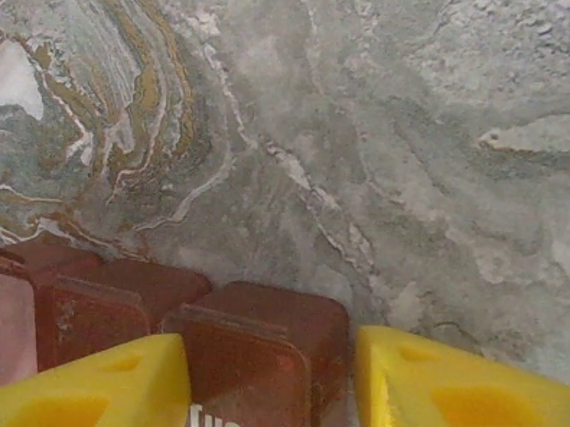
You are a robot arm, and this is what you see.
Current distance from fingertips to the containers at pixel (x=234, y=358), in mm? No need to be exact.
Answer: 7
